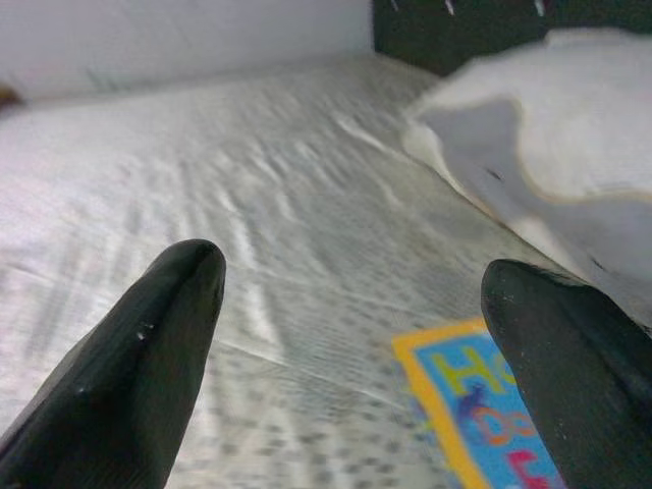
Estimate depth: the point at x=503, y=103. No need to be exact. Answer: around 47 cm
what depth is the point at x=389, y=86 at
No need to be exact. Answer: around 103 cm
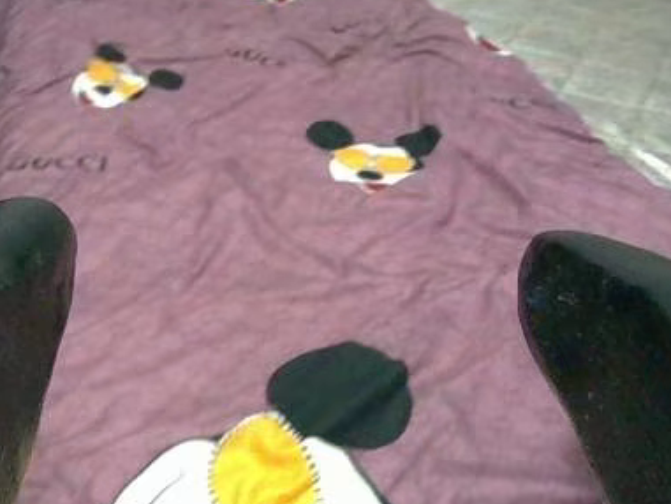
Estimate depth: the point at x=344, y=134. No need to be exact. Answer: around 78 cm
what depth is the point at x=168, y=286 at
No need to be exact. Answer: around 58 cm
